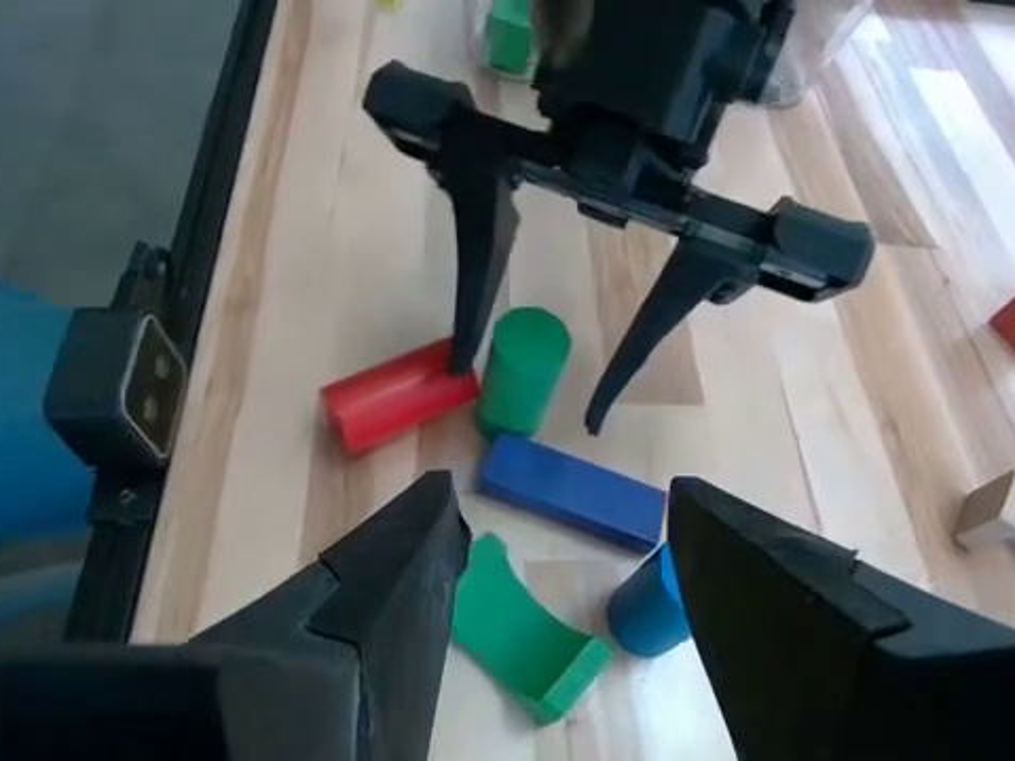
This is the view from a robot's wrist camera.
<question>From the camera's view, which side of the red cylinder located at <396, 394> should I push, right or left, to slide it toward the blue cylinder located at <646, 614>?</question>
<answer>left</answer>
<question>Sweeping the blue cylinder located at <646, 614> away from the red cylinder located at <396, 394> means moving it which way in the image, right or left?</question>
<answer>right</answer>
